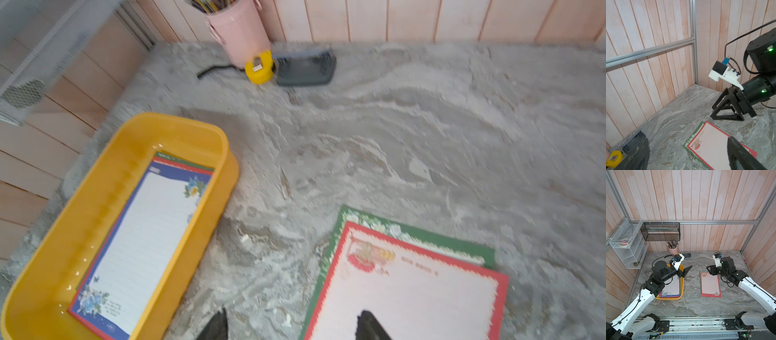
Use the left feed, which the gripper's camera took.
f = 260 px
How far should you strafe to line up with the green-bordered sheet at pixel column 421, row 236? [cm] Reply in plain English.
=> 14.8 centimetres right to line up with the green-bordered sheet at pixel column 421, row 236.
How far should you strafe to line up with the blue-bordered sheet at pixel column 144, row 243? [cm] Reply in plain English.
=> 24.0 centimetres left to line up with the blue-bordered sheet at pixel column 144, row 243.
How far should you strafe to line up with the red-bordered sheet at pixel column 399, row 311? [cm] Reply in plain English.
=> 11.2 centimetres right to line up with the red-bordered sheet at pixel column 399, row 311.
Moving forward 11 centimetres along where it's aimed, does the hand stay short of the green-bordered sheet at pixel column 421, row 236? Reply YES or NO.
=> YES
